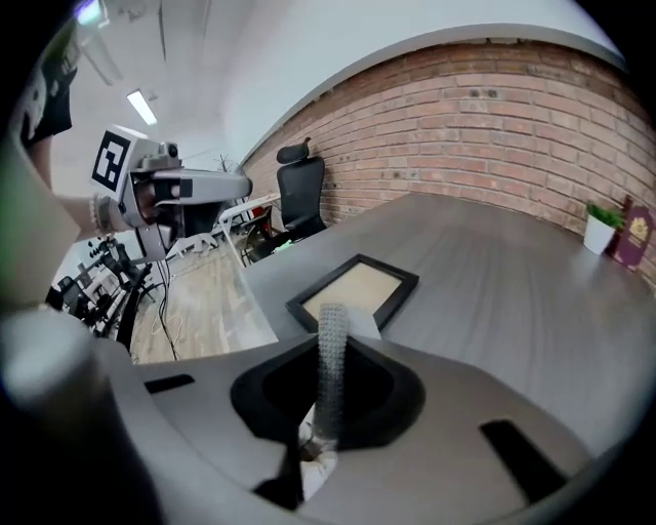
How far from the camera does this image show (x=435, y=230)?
338 millimetres

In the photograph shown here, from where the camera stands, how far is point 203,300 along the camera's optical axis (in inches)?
56.74

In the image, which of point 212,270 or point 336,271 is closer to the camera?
point 336,271

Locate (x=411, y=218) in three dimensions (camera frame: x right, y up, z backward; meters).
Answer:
(0.229, 0.116, -0.417)

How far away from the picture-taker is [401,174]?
71.1 centimetres

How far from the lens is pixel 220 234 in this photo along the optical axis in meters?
3.596

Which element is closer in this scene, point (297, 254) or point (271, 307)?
point (271, 307)

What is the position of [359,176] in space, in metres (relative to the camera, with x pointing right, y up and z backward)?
(0.169, 0.527, -0.923)

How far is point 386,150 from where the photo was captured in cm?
69.7

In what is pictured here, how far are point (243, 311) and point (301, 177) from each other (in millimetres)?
1257

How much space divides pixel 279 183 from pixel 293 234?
51.1cm

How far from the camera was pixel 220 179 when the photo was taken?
0.129m

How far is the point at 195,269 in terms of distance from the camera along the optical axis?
7.241 ft

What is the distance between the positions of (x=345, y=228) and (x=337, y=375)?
0.379 metres

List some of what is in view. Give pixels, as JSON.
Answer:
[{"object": "pale cloth", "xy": [306, 452]}]

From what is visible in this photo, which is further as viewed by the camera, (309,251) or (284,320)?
(309,251)

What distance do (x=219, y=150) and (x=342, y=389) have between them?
4.973m

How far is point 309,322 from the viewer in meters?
0.171
